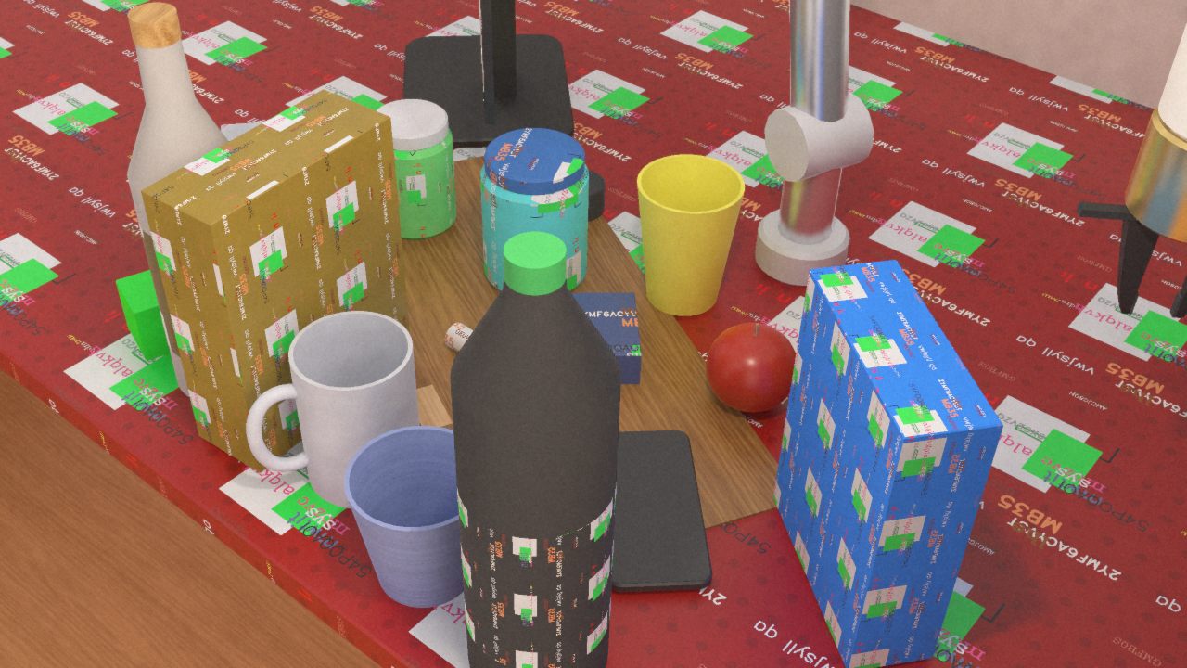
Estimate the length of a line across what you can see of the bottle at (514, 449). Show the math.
Actual size ≈ 8.4 cm
Endpoints: (454, 449), (617, 449)
Apparent size = 617 - 454 = 163 px
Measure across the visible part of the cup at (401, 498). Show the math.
Actual size ≈ 11.3 cm
Endpoints: (397, 429), (408, 605)
Apparent size = √((408 - 397)² + (605 - 429)²) = 176 px
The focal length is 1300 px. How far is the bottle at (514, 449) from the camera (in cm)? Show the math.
Depth = focal length · actual size / apparent size = 1300 · 8.4 / 163 = 67.0 cm
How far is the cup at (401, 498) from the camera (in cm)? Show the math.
Depth = focal length · actual size / apparent size = 1300 · 11.3 / 176 = 83.5 cm
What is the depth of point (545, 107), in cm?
131.5
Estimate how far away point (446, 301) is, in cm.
108.5
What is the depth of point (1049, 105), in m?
1.36
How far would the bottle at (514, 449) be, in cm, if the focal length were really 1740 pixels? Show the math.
Depth = focal length · actual size / apparent size = 1740 · 8.4 / 163 = 89.7 cm
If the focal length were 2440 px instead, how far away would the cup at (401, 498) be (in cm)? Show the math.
Depth = focal length · actual size / apparent size = 2440 · 11.3 / 176 = 156.7 cm
